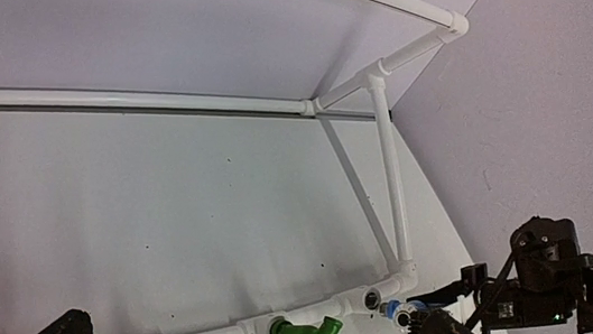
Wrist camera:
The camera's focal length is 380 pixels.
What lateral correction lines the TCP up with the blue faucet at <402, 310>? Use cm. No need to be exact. 16 centimetres to the right
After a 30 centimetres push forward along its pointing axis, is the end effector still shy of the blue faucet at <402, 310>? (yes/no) no
